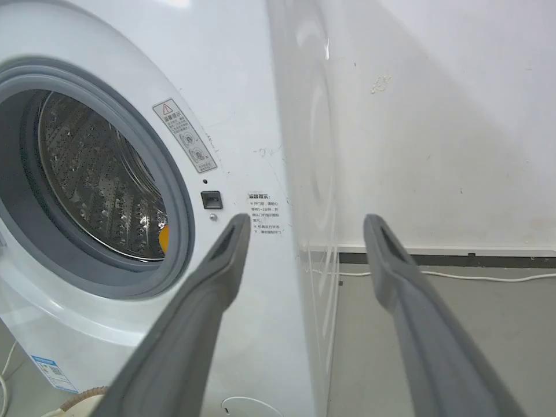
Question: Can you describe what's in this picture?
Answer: Two grey gripper fingers reach toward a white front-loading washing machine with its drum exposed, next to a white wall and a grey floor.

Question: Which object, the wall at [480, 115] or point [536, 375], has more distance to the camera?
Answer: The wall at [480, 115]

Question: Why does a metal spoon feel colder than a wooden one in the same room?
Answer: Metal conducts heat away from your hand faster than wood does.

Question: How far would I have to move to get from point [8, 398] to the wall at [480, 115] in a straight line, in metres?
Answer: 1.319 metres

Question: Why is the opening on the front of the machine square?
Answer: It isn't square; it's round.

Question: Give me the range from the camera to point [157, 65]. Report lengths in metres.
Answer: 0.255 metres

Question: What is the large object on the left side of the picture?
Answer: A washing machine.

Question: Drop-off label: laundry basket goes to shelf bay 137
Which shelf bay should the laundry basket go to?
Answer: Bay 137.

